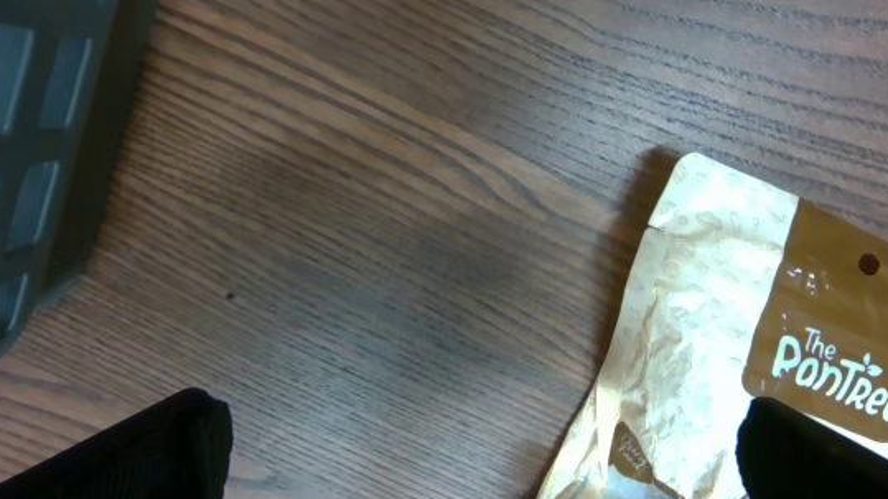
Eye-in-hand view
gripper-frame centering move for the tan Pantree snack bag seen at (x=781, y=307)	right 9.9 cm / down 2.6 cm
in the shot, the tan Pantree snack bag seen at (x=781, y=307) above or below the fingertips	above
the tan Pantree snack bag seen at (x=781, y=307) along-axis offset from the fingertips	7.4 cm
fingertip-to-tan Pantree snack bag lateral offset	right 9.9 cm
